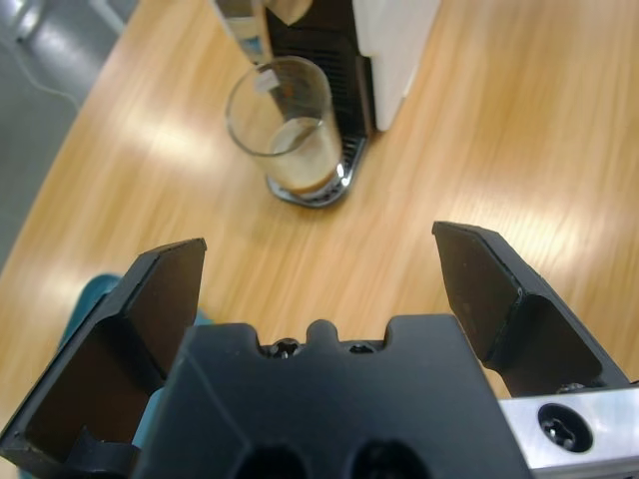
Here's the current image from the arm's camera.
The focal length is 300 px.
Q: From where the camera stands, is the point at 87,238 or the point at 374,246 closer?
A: The point at 374,246
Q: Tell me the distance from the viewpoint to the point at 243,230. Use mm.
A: Around 301 millimeters
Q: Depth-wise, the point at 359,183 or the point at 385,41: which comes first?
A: The point at 385,41
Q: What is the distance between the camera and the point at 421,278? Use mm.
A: Around 252 millimeters
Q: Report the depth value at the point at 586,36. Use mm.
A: Around 260 millimeters
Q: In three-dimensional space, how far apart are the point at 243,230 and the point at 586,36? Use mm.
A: Around 372 millimeters
